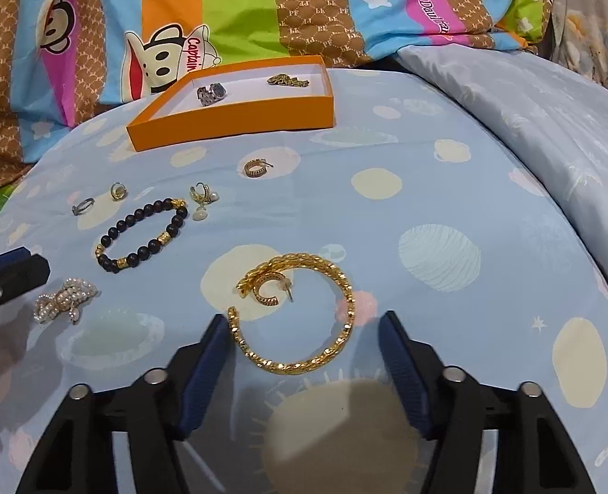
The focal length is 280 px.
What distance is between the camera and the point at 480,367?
102mm

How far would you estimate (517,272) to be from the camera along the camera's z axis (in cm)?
13.1

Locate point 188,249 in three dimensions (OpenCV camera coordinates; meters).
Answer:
(-0.068, 0.002, 0.159)

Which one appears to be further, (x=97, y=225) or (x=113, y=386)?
(x=97, y=225)

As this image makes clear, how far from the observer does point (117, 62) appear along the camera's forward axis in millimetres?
410

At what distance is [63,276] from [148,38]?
501 millimetres

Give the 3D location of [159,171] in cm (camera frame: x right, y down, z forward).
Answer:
(-12.5, -6.5, 21.9)

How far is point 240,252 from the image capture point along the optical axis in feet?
0.510

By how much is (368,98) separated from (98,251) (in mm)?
307

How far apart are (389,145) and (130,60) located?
1.804 feet

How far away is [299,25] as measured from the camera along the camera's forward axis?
422mm

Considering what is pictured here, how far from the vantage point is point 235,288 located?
0.140m

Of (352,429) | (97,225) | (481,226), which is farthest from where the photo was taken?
(97,225)

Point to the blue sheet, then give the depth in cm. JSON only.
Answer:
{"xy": [442, 197], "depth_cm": 17.5}

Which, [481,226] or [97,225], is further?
[97,225]

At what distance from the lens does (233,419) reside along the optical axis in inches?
3.90

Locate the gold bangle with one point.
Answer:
(299, 312)

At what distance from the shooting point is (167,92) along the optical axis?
30.3 centimetres

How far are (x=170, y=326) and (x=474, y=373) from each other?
0.145 m
